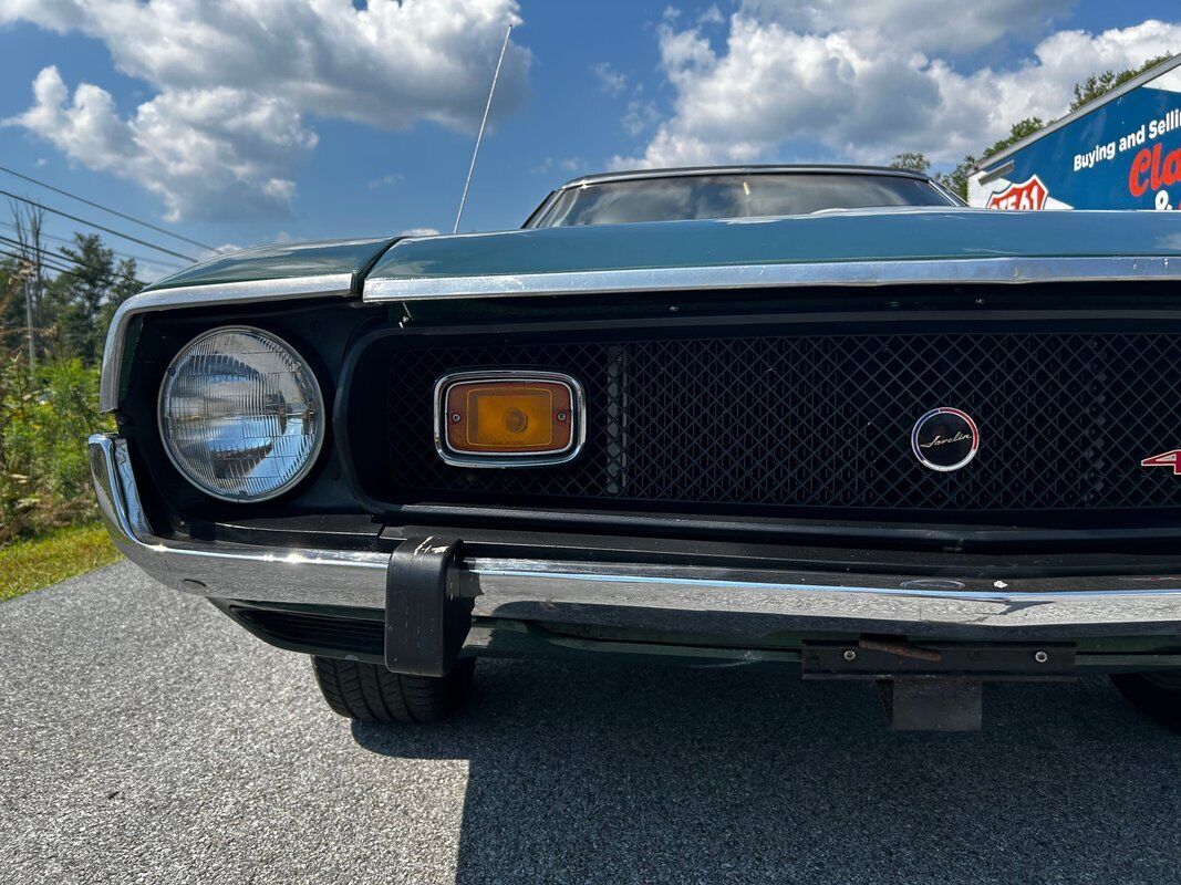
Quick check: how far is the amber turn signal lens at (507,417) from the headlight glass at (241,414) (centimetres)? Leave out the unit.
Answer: 27.1
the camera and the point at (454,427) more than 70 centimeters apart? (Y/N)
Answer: Y.
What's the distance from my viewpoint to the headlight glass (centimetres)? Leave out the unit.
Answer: 93.2
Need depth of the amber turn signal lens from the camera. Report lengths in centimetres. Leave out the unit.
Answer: 91.4
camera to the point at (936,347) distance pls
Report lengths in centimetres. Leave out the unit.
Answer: 88.0
